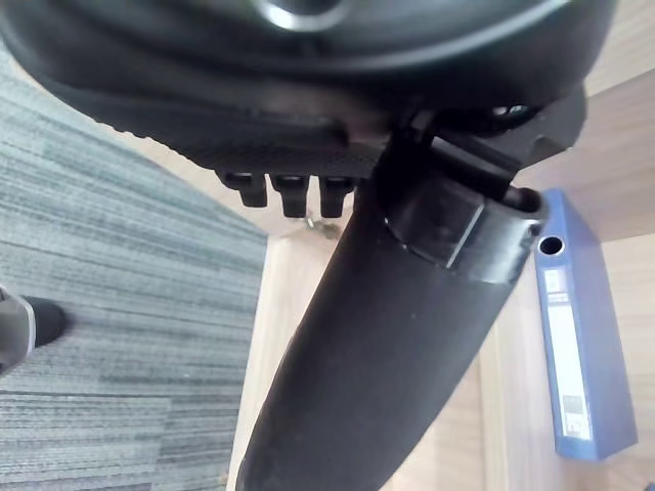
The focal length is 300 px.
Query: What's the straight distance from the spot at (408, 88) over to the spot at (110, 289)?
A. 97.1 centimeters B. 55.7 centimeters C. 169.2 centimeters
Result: B.
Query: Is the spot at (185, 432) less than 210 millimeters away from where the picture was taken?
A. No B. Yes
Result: A.
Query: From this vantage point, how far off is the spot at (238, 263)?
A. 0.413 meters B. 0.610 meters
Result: B.
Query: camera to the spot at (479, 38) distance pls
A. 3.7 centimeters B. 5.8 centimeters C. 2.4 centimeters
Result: A.
